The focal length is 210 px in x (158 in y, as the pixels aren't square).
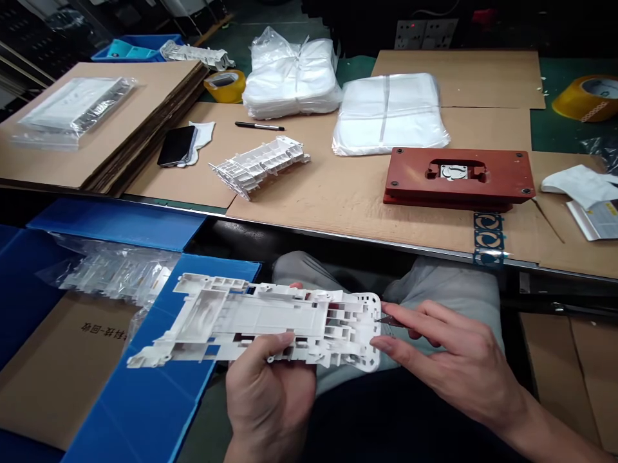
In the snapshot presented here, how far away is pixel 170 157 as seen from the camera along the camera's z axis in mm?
531

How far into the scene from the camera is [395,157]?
330 mm

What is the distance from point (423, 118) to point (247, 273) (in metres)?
0.530

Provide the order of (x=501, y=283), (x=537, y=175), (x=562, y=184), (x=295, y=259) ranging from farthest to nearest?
1. (x=501, y=283)
2. (x=295, y=259)
3. (x=537, y=175)
4. (x=562, y=184)

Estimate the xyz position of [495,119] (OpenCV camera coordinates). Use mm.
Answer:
(386, -312, 374)

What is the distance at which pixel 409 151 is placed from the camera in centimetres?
32.7

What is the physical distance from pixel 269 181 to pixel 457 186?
347 millimetres

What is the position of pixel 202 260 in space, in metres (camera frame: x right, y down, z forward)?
(-0.185, 0.069, 0.402)

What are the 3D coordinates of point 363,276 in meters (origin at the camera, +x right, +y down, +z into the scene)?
(0.272, 0.297, 0.987)

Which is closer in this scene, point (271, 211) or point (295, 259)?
point (271, 211)

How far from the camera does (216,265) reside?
1.213 ft

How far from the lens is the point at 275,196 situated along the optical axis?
425 mm

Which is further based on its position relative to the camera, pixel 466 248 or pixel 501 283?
pixel 501 283

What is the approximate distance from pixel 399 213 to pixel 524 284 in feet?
3.075

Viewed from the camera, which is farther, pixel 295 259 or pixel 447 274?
pixel 295 259

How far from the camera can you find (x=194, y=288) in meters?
0.193

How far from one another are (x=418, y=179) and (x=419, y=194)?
0.099 ft

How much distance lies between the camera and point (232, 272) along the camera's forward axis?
0.346 metres

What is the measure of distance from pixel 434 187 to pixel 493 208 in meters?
0.116

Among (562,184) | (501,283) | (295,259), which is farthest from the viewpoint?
(501,283)

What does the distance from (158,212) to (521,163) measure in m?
0.730

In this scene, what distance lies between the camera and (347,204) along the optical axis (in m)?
0.380

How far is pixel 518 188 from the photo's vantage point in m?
0.254
